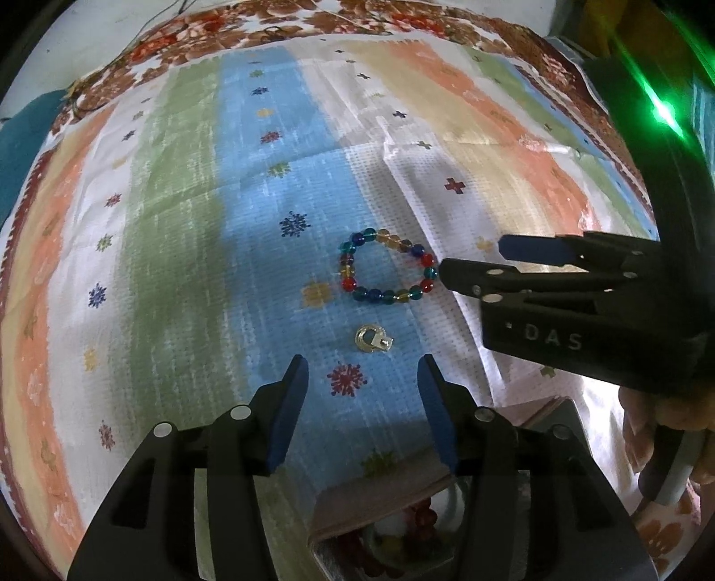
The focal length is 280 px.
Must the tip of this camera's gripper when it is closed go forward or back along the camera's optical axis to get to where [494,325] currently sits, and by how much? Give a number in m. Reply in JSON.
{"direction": "back", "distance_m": 0.042}

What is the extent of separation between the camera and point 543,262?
5.97 inches

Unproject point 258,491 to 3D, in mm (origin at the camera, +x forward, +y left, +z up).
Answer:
(124, 62, -117)

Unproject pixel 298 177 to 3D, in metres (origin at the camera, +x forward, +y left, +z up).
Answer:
(0.212, 0.053, 0.099)

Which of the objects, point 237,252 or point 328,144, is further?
point 328,144

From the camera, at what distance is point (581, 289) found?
0.08 metres

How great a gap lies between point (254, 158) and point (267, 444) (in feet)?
0.78

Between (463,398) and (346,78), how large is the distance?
39.0cm

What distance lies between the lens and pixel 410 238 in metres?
0.20

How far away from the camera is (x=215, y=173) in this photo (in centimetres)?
20.9

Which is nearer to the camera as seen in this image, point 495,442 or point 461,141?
point 495,442

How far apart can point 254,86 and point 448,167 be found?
277 millimetres

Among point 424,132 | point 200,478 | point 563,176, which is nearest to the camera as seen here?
point 200,478

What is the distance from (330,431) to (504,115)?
46.5 centimetres

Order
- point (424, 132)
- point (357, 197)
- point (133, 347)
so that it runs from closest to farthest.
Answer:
point (133, 347), point (357, 197), point (424, 132)

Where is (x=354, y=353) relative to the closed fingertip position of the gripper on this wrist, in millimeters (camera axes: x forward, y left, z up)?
(38, 5, -1)

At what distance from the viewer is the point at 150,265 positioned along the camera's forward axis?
17.1 centimetres

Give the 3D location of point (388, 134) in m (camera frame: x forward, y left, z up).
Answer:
(0.241, -0.026, 0.161)

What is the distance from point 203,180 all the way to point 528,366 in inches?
12.34

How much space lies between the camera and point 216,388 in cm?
14.6

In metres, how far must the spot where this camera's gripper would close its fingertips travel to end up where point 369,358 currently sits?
0.04

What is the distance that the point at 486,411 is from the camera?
0.252 ft

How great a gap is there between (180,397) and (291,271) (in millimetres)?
116

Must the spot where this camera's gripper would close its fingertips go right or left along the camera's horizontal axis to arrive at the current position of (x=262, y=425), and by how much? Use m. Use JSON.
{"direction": "left", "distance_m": 0.031}

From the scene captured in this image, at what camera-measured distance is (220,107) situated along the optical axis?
0.807ft

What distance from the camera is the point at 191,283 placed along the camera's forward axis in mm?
172
